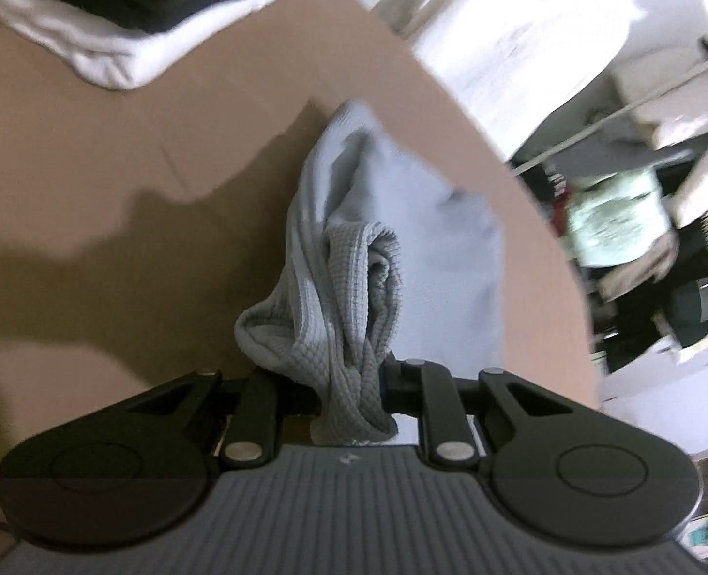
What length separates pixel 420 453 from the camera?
66 millimetres

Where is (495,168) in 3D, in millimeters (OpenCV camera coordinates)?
(281, -232, 645)

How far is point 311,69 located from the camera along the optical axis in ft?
1.069

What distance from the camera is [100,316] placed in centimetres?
13.7

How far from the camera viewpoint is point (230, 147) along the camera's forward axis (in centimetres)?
22.3

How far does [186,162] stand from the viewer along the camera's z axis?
19.5cm

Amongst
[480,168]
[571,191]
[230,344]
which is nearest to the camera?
[230,344]

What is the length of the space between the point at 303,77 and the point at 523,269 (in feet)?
1.494

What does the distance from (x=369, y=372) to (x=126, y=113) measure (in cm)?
20.7

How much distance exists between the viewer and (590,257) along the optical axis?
116.4 cm

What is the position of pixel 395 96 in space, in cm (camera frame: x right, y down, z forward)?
(5.7, -25.9, 44.0)

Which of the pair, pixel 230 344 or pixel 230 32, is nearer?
pixel 230 344

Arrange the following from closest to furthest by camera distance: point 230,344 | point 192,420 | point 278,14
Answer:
1. point 192,420
2. point 230,344
3. point 278,14

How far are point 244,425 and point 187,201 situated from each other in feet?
0.519

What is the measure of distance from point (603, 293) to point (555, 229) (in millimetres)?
384

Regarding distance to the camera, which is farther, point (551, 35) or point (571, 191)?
point (571, 191)

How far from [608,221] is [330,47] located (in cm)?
119.3

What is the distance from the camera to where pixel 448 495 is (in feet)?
0.171

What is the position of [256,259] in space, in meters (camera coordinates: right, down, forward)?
(-0.059, -0.017, 0.212)

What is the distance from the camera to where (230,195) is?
0.696 feet

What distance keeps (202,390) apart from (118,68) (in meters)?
0.203

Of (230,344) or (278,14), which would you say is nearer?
(230,344)

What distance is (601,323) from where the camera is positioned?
1.552 meters
